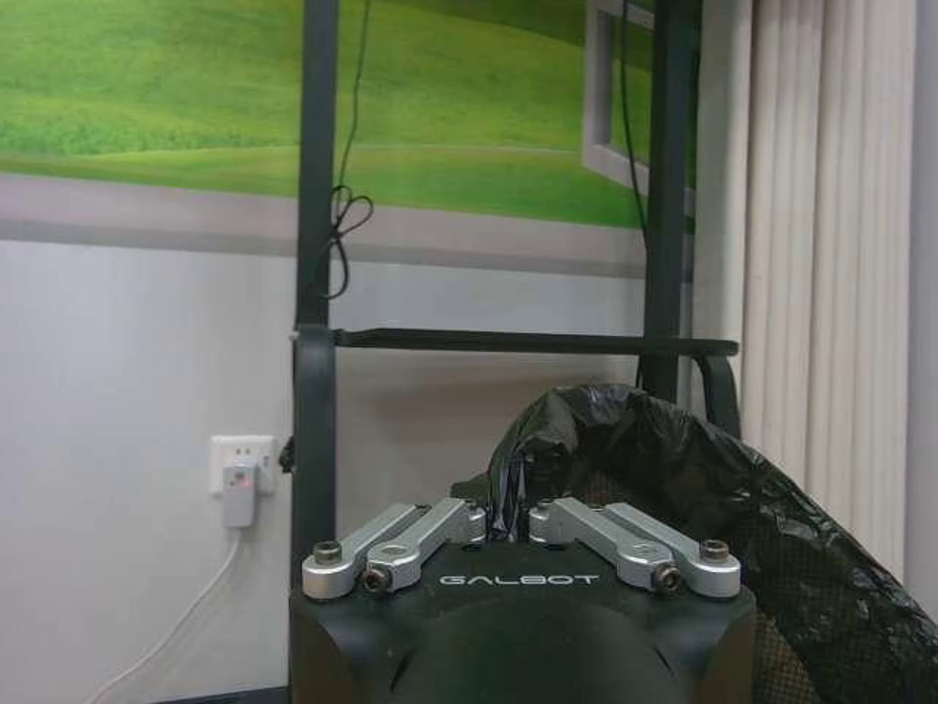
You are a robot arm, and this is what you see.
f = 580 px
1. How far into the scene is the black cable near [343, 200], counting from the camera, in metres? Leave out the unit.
0.842
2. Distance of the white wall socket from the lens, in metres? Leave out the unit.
0.803
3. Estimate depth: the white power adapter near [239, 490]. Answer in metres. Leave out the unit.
0.782
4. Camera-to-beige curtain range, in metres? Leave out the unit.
0.894
